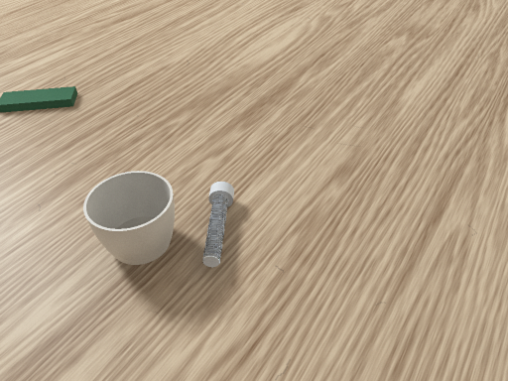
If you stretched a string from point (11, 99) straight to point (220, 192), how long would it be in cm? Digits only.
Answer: 22.9
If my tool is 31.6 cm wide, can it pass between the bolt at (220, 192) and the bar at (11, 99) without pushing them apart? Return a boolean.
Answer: false
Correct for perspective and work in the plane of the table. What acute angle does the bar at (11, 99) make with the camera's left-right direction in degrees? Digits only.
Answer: 7
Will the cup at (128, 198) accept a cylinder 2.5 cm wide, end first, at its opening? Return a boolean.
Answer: true
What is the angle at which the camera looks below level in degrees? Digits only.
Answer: 42
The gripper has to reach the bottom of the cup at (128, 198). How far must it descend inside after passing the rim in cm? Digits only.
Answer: 3.1
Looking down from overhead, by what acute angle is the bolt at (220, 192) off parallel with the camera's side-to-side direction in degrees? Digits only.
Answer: 87
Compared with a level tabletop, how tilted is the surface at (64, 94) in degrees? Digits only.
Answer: 1
